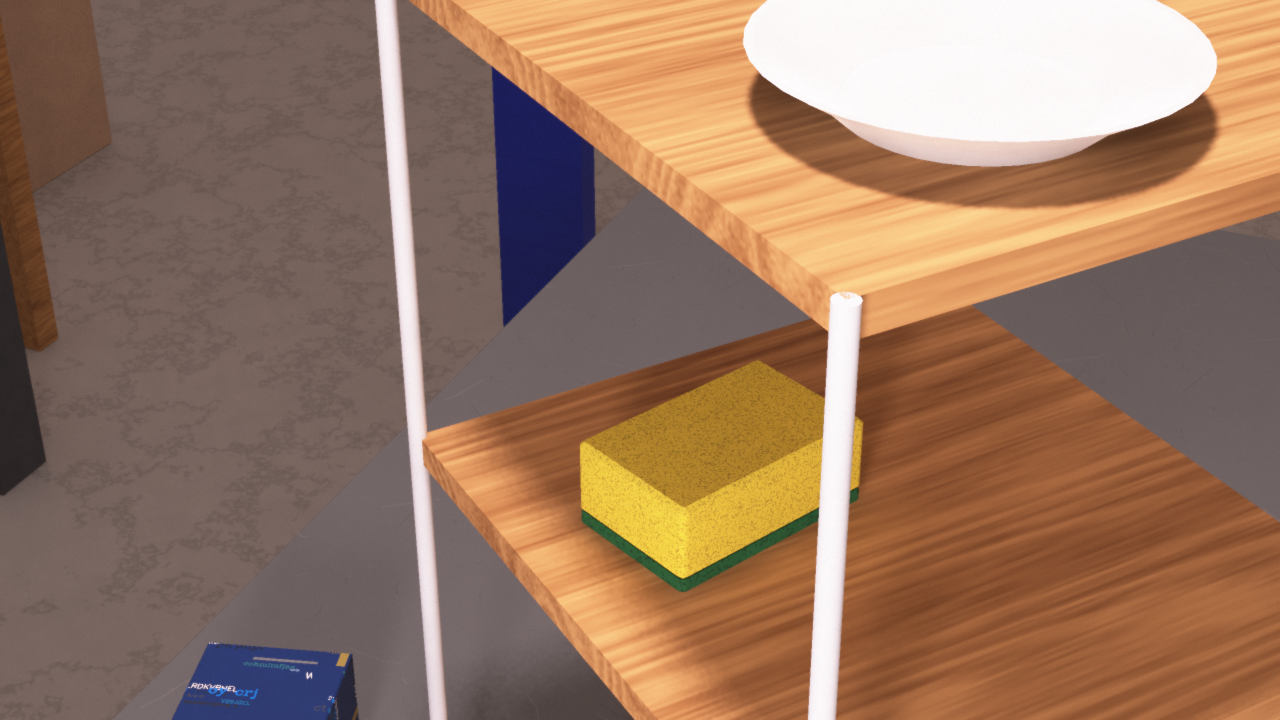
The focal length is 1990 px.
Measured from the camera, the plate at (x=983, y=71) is 644 mm away.
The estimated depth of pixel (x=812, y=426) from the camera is 806 mm.
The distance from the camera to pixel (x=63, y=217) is 3617 mm.
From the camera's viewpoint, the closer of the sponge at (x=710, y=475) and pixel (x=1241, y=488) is the sponge at (x=710, y=475).
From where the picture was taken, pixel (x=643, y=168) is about 611 mm away.
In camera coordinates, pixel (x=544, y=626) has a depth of 1133 mm.
